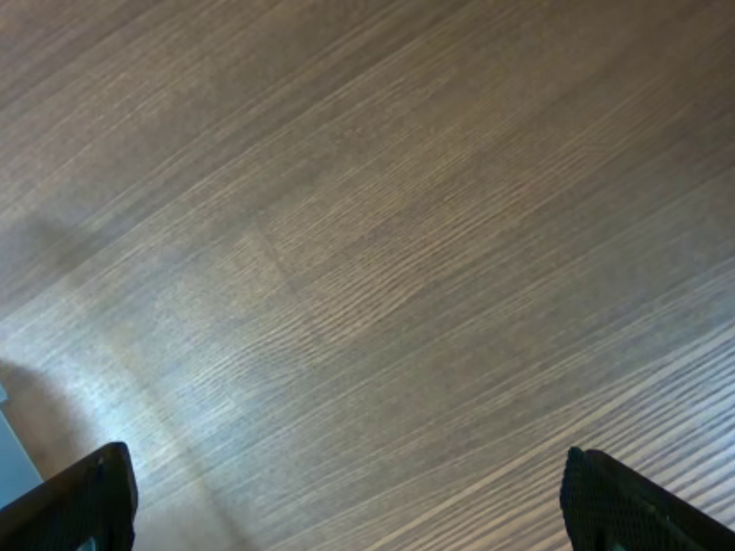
[request] Quick one: depth of pixel (313, 2), in mm? No need to be exact.
[reply] Approx. 362 mm.
[request] Length of the straight line joining pixel (679, 461) and pixel (433, 439), in mm? No need to be exact.
[reply] Approx. 149 mm.
[request] what is distance of pixel (383, 317) to the camera
Give it in mm. No need to be exact.
[reply] Approx. 358 mm.
[request] depth check: pixel (553, 376) vs pixel (0, 317), which is farther
[reply] Pixel (0, 317).
[request] Depth of pixel (433, 439) from the viewer, in mm? No need to be exact.
[reply] Approx. 355 mm.
[request] What's the spatial distance between pixel (482, 106) and pixel (0, 317), in mm? No need to be exact.
[reply] Approx. 371 mm.
[request] Let me know the depth of pixel (482, 106). Give it in mm. No need to be exact.
[reply] Approx. 347 mm.
